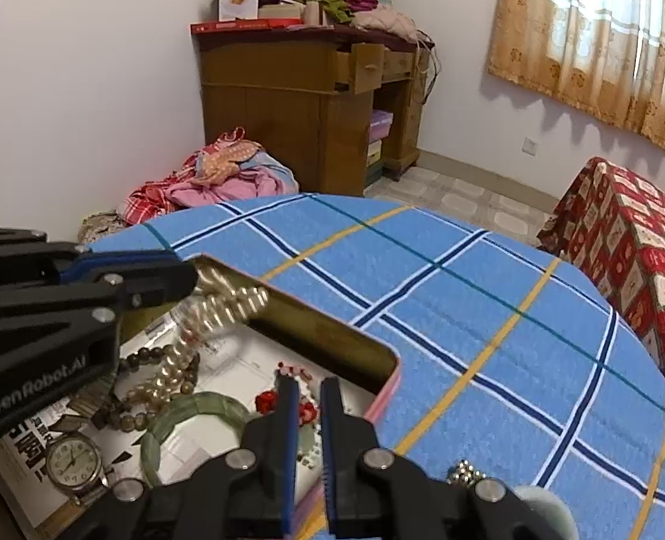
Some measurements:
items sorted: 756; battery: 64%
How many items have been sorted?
756 items.
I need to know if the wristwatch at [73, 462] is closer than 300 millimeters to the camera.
Yes
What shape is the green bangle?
It is a round ring.
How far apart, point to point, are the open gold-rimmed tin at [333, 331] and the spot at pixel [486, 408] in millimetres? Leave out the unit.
103
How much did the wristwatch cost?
I can't tell the watch's price from the photo.
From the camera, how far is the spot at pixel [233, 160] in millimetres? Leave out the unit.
1113
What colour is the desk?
Brown.
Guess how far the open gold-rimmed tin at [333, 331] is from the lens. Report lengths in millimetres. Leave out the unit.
191
